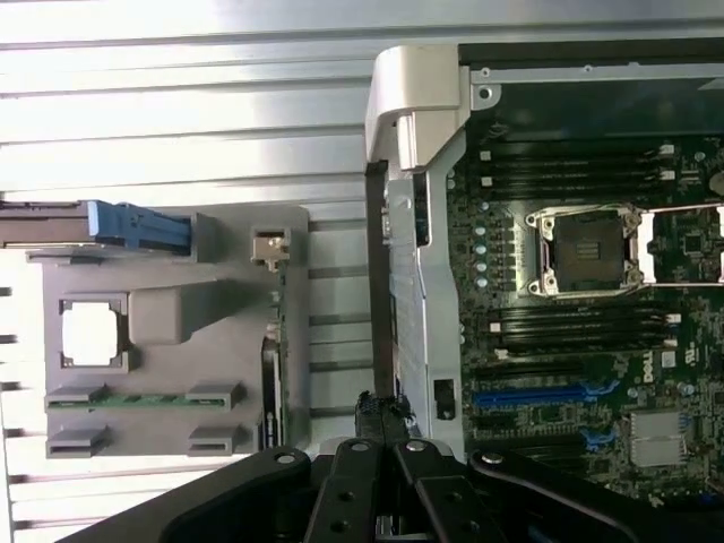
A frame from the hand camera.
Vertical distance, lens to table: 37.6 centimeters
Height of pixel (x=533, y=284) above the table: 1.5 centimeters
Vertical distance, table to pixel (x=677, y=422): 1.7 centimeters
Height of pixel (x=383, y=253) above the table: 1.8 centimeters
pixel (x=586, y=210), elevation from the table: 1.6 centimeters
